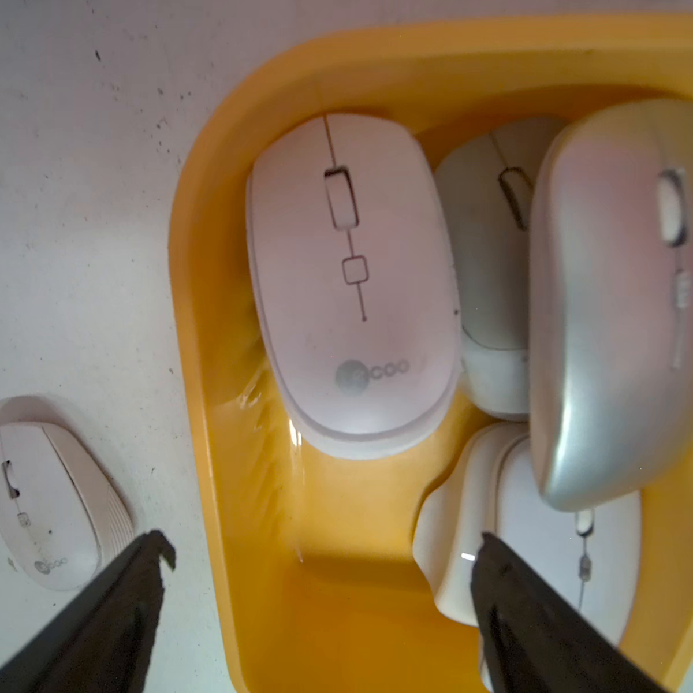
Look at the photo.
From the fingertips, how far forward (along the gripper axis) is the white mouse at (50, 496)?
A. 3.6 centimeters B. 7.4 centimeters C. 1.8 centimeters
B

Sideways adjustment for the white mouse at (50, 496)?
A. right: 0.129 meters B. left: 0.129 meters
B

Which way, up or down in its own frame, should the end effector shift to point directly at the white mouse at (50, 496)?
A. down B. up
A

